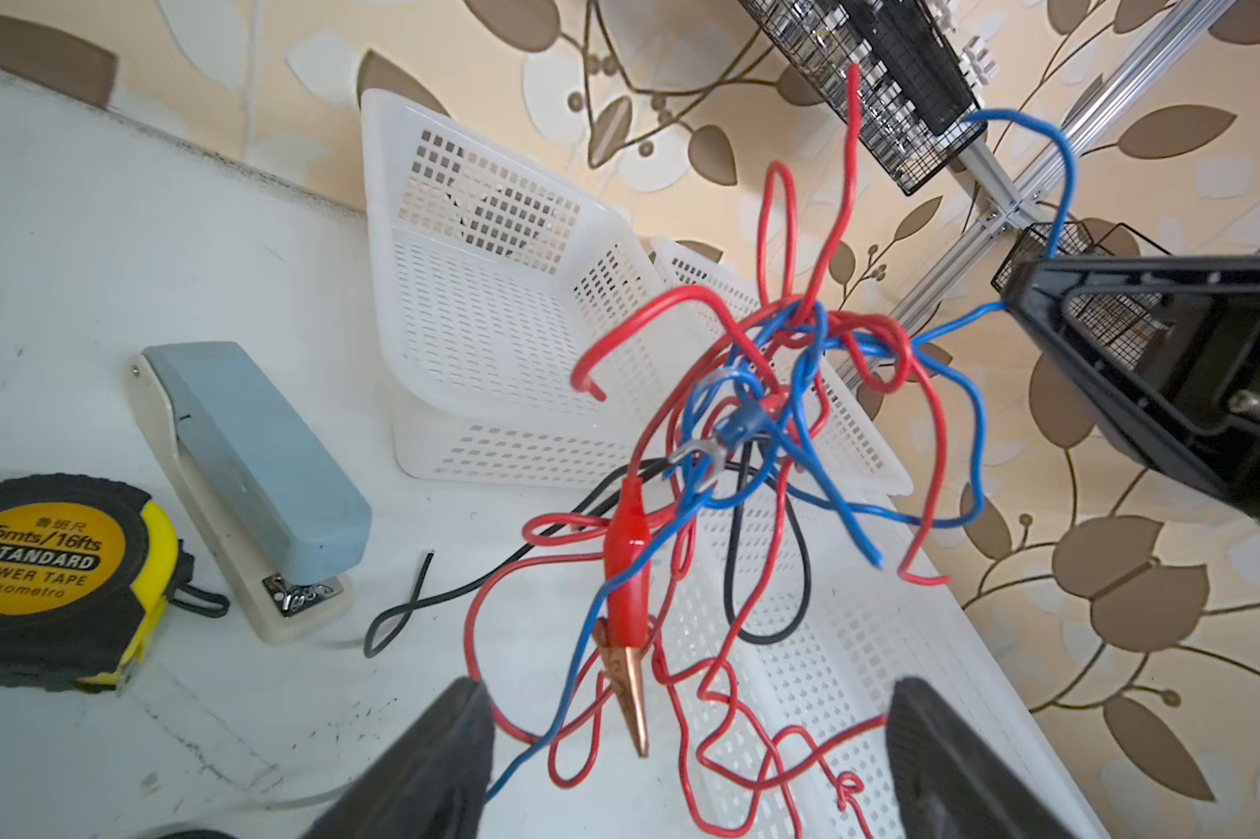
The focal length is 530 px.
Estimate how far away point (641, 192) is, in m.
0.613
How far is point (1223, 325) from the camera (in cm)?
15.4
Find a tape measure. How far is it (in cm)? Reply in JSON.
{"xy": [66, 561], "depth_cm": 19.2}
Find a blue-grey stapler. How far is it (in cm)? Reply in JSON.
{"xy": [276, 505], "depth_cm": 22.1}
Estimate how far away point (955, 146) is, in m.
0.506
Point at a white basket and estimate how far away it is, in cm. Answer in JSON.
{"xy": [512, 266], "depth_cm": 57.0}
